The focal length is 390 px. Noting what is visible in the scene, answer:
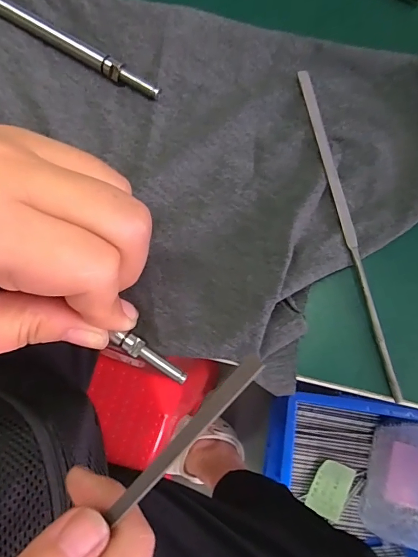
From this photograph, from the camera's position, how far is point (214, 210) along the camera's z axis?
0.160 meters

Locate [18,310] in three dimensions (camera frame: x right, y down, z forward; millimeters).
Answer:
(-62, 10, 128)

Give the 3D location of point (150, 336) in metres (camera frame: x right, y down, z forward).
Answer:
(-0.022, 0.022, 0.150)

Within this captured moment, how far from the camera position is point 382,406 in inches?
26.19

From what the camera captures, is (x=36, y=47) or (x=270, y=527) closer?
(x=36, y=47)

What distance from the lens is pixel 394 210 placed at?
0.160 meters

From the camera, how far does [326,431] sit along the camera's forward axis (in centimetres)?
69.8

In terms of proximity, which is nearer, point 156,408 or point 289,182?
point 289,182

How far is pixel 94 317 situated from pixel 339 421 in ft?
2.211

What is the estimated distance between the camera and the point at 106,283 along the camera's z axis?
0.118 m

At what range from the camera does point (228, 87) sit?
17.2cm

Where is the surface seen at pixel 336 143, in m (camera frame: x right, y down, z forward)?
(0.054, -0.057, 0.167)

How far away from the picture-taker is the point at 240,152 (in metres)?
0.166

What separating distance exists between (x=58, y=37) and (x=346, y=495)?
0.753 metres

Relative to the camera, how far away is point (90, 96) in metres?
0.172

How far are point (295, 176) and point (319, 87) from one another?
4.3cm

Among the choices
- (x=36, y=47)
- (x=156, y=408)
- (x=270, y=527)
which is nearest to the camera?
(x=36, y=47)

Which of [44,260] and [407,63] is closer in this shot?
[44,260]

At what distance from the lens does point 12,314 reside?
0.417ft

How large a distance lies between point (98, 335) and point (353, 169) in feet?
0.403

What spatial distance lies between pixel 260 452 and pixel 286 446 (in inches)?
6.49

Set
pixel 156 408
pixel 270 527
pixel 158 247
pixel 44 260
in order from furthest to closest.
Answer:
pixel 156 408 > pixel 270 527 > pixel 158 247 > pixel 44 260

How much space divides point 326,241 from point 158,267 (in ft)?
0.221
